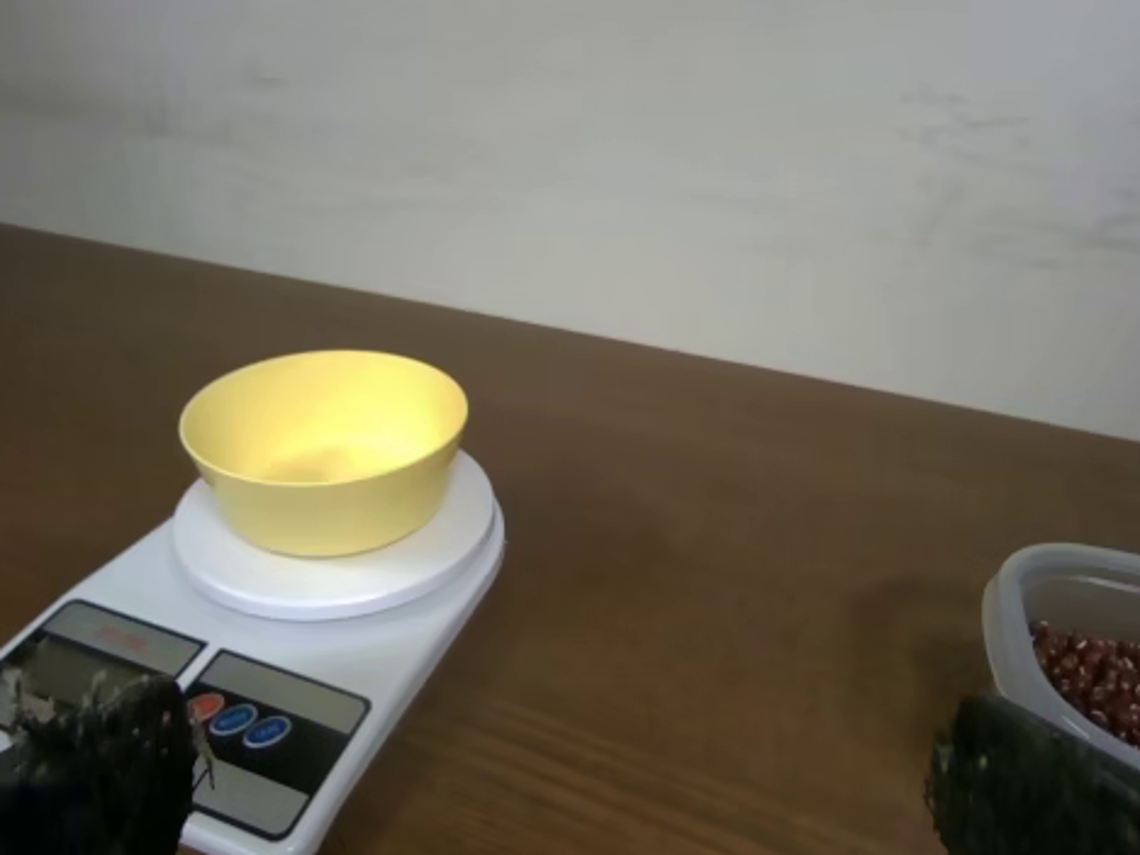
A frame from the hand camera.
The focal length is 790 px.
With respect to the picture, does the scale seen at (x=298, y=644) head down or up to reach the bowl seen at (x=325, y=429)?
up
To get to the scale seen at (x=298, y=644), must the container seen at (x=1114, y=595) move right or left in the picture?
left
hey, in this photo is the bowl seen at (x=325, y=429) on the left or right side of the container seen at (x=1114, y=595)?
left
Considering the gripper fingers open to 20 cm, is the bowl seen at (x=325, y=429) too wide to fit between them?
no
The bowl seen at (x=325, y=429) is the goal: which vertical direction on screen gets the container seen at (x=1114, y=595) there?
up
